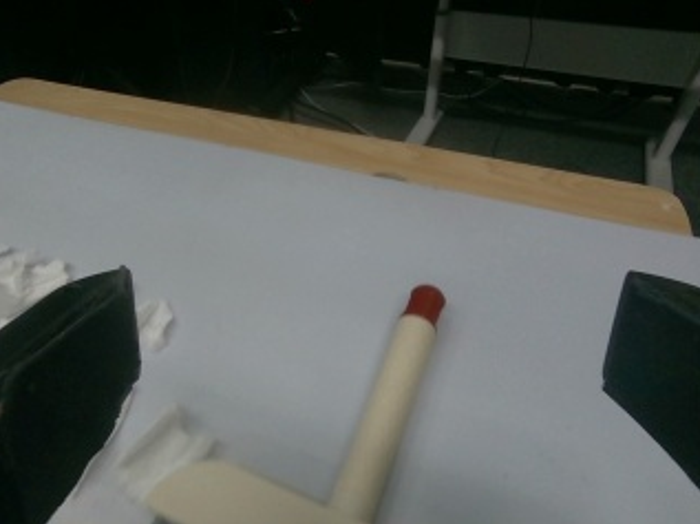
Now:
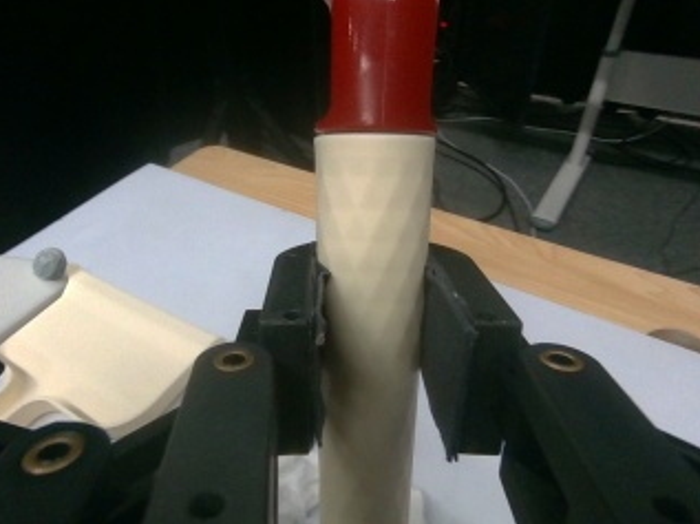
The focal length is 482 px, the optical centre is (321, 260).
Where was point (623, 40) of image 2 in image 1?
[451, 0]
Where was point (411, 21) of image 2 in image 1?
moved
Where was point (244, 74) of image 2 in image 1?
[99, 43]
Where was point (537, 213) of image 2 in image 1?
hidden
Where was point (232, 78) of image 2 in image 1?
[87, 47]
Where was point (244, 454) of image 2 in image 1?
on the gripper
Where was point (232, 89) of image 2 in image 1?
[89, 59]
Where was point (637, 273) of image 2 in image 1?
[369, 140]
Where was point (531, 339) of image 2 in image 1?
[257, 181]
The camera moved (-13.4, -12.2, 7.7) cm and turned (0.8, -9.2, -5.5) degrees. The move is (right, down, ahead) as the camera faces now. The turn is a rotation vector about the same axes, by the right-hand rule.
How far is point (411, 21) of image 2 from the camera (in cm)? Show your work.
In image 1: it moved, so can't triangulate
Depth ≈ 8.0 cm
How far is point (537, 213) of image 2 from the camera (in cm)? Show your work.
In image 1: hidden, so can't triangulate
Depth ≈ 143.8 cm
